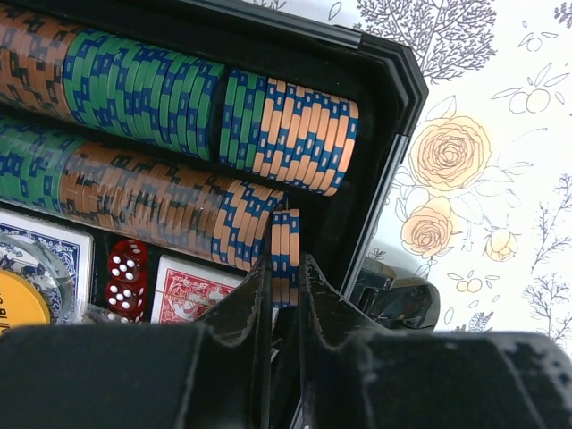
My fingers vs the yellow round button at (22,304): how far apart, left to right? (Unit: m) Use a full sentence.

The lateral move that lines the hand up with the yellow round button at (22,304) is 0.134 metres to the left.

